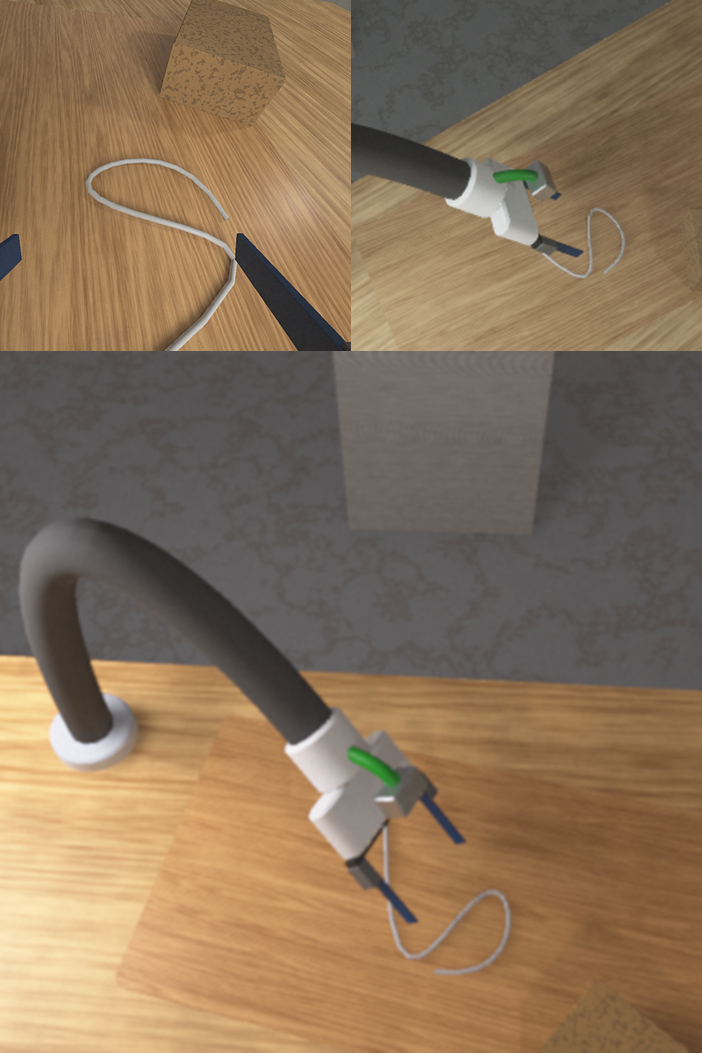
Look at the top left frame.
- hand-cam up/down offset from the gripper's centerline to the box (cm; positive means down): -11.0
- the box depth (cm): 18.5
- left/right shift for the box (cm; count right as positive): +7.2
